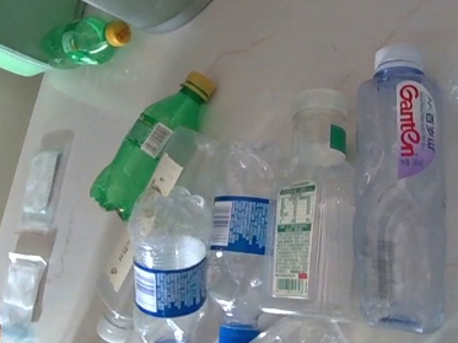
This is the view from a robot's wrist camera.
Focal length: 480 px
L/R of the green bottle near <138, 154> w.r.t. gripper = Left.
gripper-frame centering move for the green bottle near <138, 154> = 0.088 m left, 0.141 m down.
